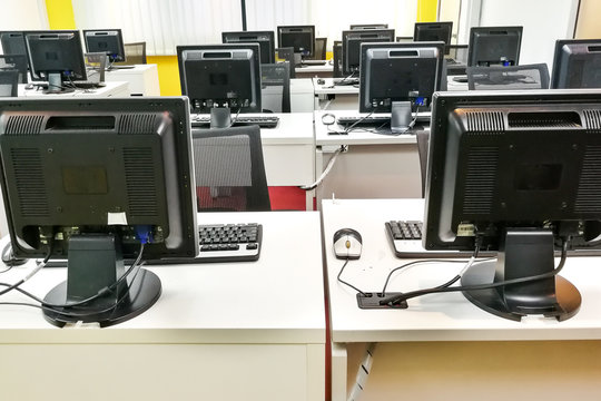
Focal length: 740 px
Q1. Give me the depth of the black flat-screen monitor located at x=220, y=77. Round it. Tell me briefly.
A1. The camera is separated from the black flat-screen monitor located at x=220, y=77 by 3.2 metres.

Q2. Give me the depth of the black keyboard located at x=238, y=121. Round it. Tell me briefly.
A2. The camera is separated from the black keyboard located at x=238, y=121 by 3.4 metres.

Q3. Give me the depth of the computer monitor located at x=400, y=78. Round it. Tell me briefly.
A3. The camera is separated from the computer monitor located at x=400, y=78 by 3.2 metres.

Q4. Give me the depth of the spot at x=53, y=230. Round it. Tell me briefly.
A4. The camera is separated from the spot at x=53, y=230 by 1.8 metres.

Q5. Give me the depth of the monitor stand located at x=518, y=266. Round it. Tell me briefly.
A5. The camera is separated from the monitor stand located at x=518, y=266 by 1.8 metres.

